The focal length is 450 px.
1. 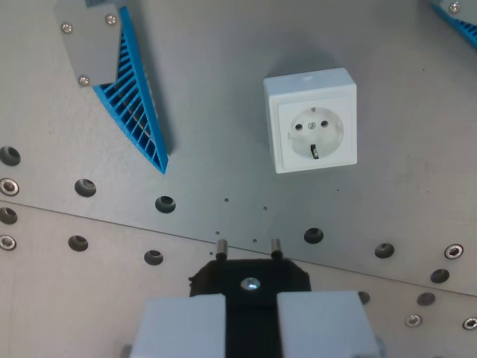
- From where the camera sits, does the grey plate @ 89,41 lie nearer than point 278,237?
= Yes.
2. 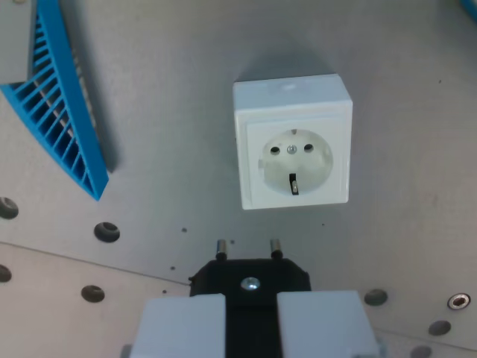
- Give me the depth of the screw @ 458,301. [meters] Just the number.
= 0.357
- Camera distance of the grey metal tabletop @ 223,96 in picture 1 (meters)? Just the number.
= 0.361
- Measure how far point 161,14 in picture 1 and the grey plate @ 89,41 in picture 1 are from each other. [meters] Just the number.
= 0.059
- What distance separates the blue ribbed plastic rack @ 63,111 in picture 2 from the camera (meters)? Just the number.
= 0.248
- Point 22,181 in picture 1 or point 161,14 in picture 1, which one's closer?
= point 161,14 in picture 1
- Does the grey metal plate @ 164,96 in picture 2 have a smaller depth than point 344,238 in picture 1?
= Yes.
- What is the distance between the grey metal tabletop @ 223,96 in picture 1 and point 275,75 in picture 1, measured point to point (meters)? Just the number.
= 0.045
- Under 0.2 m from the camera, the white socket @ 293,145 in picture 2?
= No.
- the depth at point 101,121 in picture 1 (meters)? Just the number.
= 0.370
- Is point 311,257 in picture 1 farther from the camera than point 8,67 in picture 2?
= Yes.
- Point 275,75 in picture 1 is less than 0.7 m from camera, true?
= Yes.
